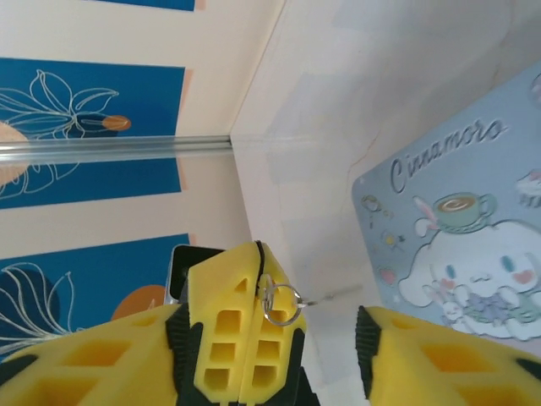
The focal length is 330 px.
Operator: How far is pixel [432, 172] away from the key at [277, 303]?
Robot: around 128 mm
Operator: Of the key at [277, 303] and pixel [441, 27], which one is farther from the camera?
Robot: pixel [441, 27]
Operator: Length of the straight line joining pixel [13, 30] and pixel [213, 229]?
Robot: around 527 mm
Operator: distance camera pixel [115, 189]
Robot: around 785 mm
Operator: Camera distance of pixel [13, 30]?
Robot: around 484 mm
